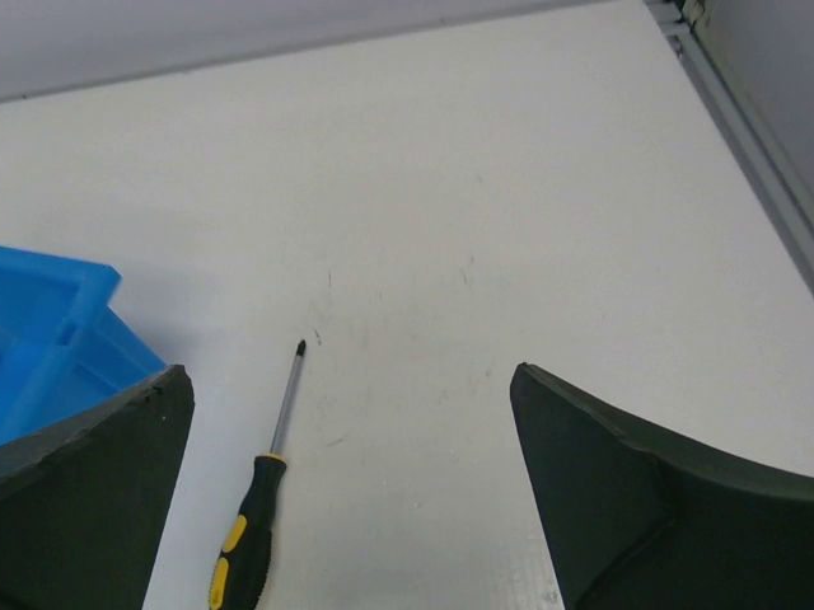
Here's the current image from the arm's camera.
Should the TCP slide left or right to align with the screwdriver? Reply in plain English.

I'd say left.

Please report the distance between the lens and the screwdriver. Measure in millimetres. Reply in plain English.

It's 265 millimetres away.

